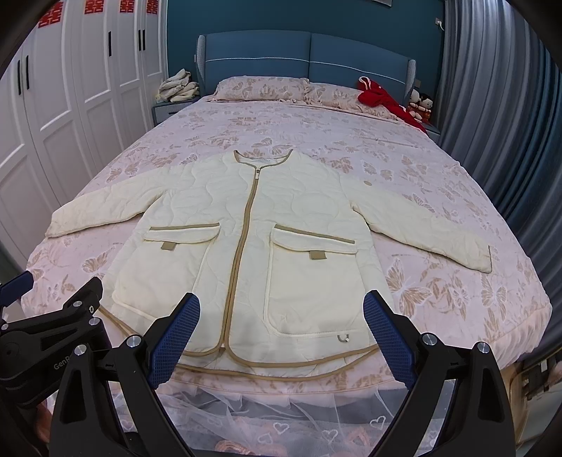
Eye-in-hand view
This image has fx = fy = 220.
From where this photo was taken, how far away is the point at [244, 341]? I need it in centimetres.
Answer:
Somewhere near 27.7 centimetres.
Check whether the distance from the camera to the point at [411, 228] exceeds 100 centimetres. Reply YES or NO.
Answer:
NO
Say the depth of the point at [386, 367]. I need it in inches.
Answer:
About 10.7 inches from the camera.
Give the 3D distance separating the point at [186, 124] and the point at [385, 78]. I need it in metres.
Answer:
Approximately 1.731 metres.
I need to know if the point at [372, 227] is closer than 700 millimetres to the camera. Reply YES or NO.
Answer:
YES
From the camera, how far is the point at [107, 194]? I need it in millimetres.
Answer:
Roughly 489 millimetres from the viewpoint.
